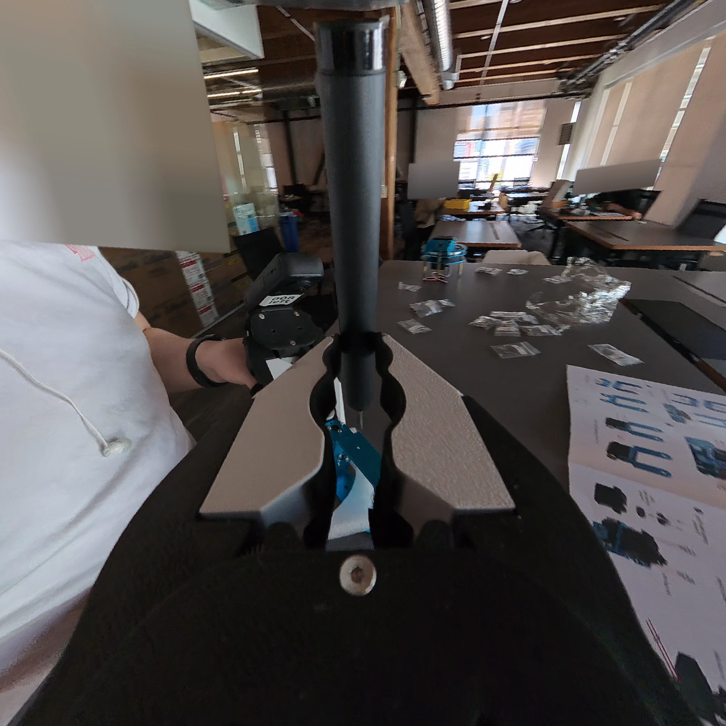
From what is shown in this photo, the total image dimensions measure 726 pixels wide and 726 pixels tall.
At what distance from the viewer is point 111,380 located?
0.260 m

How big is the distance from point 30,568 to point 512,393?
0.475 m

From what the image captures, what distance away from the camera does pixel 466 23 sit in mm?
4634

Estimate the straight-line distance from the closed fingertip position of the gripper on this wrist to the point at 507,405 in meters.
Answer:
0.309

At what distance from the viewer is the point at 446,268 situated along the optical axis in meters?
0.871

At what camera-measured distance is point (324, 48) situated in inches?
2.75

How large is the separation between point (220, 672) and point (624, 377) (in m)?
0.552

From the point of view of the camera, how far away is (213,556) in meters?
0.056

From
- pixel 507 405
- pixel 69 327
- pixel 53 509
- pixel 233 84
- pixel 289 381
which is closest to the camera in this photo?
pixel 289 381

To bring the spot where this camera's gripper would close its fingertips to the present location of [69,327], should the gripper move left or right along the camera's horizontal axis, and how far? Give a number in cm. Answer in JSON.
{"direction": "left", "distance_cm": 22.5}

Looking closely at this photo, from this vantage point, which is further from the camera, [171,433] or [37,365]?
[171,433]

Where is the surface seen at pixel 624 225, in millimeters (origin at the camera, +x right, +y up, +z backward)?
(2635, 1387, -3065)

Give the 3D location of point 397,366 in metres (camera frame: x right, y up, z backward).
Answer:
(0.012, -0.001, -0.110)

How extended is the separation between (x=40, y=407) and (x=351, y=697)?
277 mm

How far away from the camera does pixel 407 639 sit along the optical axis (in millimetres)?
43

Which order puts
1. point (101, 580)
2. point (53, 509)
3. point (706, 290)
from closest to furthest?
point (101, 580) < point (53, 509) < point (706, 290)

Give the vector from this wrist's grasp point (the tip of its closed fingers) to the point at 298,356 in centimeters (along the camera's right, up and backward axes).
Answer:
(-7.0, -0.6, -18.1)

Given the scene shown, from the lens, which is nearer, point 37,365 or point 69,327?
point 37,365

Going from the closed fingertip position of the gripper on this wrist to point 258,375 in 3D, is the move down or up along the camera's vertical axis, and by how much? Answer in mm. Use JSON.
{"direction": "down", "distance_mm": 25}

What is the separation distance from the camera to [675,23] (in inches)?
177.90

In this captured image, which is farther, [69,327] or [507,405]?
[507,405]

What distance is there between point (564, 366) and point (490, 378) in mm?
125

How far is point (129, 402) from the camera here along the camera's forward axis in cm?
26.9

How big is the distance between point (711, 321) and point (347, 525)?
763 mm

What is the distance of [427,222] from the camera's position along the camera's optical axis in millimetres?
4258

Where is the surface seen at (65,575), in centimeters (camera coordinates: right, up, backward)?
(-20.3, -14.5, -20.7)
